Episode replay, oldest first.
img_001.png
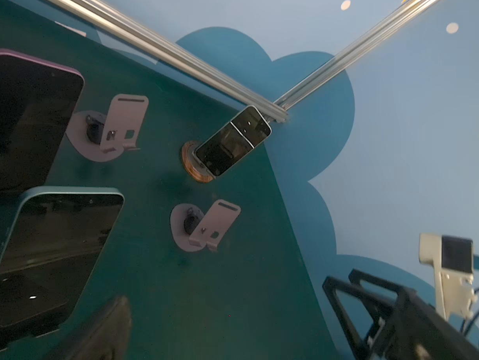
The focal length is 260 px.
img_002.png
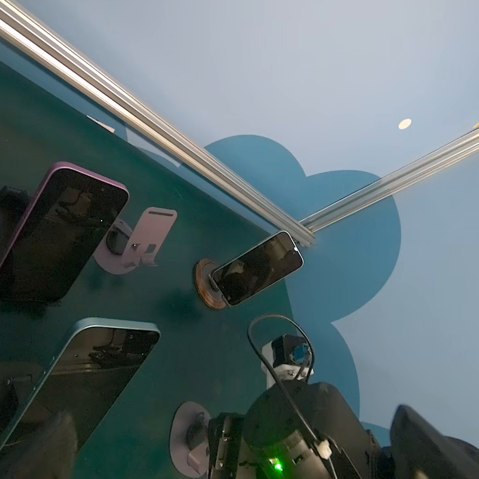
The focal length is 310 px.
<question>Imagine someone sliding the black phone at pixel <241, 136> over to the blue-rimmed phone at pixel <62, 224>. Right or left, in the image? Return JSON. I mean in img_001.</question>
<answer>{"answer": "left"}</answer>
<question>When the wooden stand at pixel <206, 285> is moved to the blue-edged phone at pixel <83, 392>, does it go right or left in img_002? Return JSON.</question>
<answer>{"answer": "left"}</answer>
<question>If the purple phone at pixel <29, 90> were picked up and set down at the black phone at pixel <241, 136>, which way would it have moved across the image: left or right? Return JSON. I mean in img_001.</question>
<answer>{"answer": "right"}</answer>
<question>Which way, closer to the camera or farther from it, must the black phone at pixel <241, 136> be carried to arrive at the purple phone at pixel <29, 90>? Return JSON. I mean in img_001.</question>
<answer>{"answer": "closer"}</answer>
